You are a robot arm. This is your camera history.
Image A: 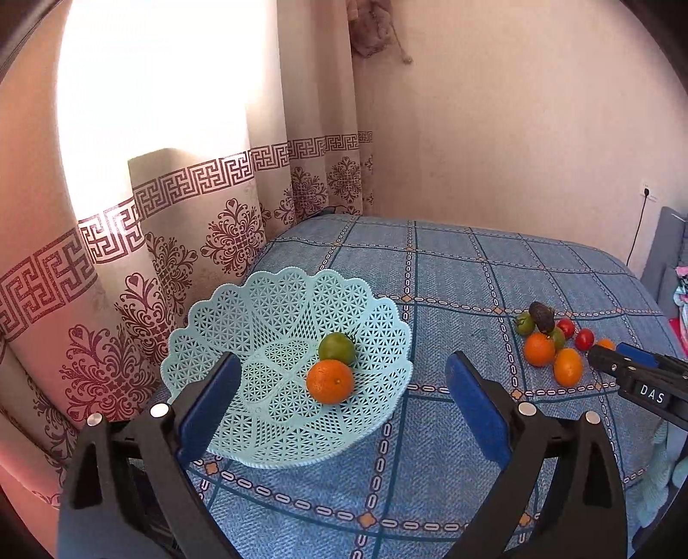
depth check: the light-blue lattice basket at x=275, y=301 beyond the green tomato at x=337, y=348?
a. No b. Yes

b

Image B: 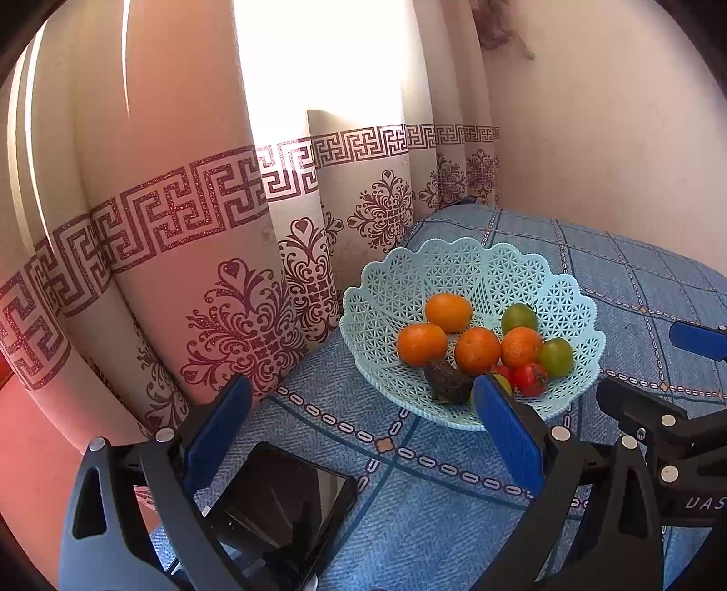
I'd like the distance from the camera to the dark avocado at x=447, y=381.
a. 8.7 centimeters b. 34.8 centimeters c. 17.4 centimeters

c

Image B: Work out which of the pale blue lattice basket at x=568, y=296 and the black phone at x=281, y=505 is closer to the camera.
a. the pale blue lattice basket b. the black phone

b

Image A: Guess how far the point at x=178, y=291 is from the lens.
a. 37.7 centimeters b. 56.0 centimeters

a

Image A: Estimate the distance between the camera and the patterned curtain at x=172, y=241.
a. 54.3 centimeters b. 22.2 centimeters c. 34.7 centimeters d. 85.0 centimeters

c

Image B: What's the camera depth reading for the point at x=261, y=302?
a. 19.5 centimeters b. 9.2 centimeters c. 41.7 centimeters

a

